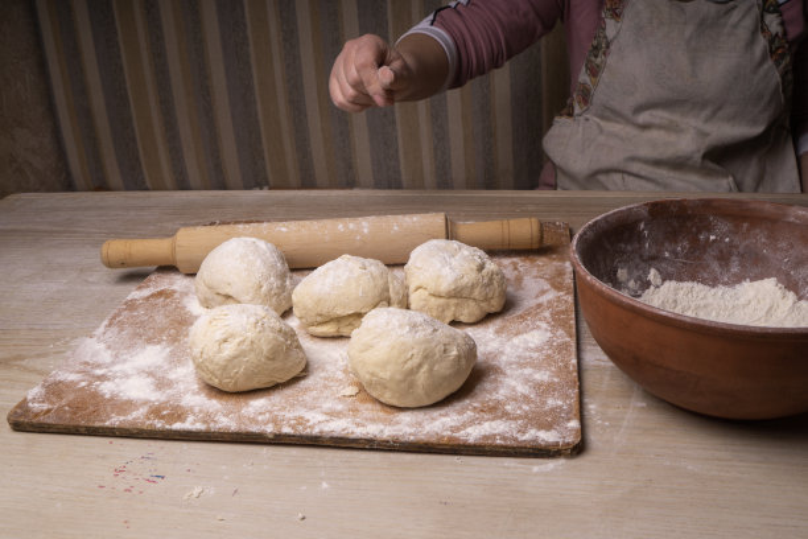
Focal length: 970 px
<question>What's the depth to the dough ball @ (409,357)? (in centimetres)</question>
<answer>Seen from the camera, the dough ball @ (409,357) lies at a depth of 78.0 centimetres.</answer>
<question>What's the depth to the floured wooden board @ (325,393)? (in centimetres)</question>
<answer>Seen from the camera, the floured wooden board @ (325,393) lies at a depth of 81.5 centimetres.</answer>
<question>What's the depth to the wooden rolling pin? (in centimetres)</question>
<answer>Seen from the camera, the wooden rolling pin lies at a depth of 101.2 centimetres.</answer>
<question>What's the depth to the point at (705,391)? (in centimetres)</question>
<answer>Seen from the camera, the point at (705,391) lies at a depth of 71.1 centimetres.</answer>
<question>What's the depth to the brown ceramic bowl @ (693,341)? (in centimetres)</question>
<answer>Seen from the camera, the brown ceramic bowl @ (693,341) lies at a depth of 68.8 centimetres.</answer>
